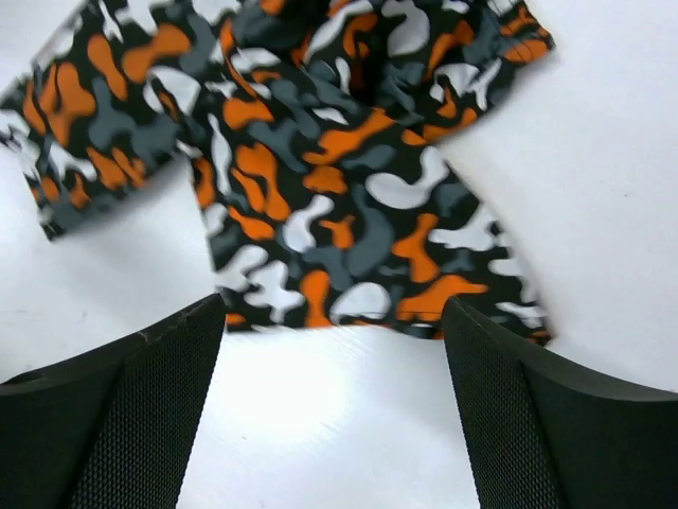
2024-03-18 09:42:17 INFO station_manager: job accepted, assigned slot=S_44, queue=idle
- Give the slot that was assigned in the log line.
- The assigned slot is S_44.
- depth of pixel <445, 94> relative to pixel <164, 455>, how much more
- My estimate is 20.7cm.
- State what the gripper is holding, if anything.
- The gripper isn't holding anything.
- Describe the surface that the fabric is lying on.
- A plain white surface
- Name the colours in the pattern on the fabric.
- Black, orange, grey and white
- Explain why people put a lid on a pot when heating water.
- A lid keeps heat and steam in, so the water boils faster and uses less energy.
